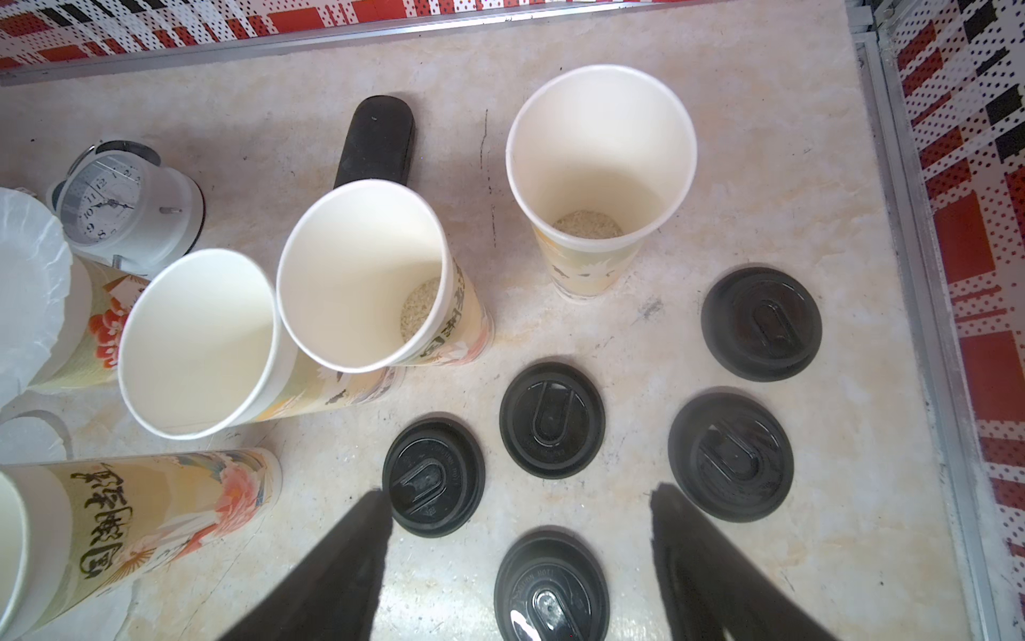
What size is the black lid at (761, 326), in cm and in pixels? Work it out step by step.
Actual size ~ 8.9 cm
Edge pixels: (761, 267), (761, 381)
Apparent size = 381 - 267 = 114 px
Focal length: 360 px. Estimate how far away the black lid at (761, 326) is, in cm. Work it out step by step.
Depth = focal length * actual size / apparent size = 360 * 8.9 / 114 = 28.1 cm
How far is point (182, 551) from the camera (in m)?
0.247
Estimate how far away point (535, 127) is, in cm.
18.8
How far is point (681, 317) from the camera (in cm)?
31.7
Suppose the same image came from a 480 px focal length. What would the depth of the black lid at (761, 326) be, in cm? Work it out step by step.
Depth = focal length * actual size / apparent size = 480 * 8.9 / 114 = 37.5 cm
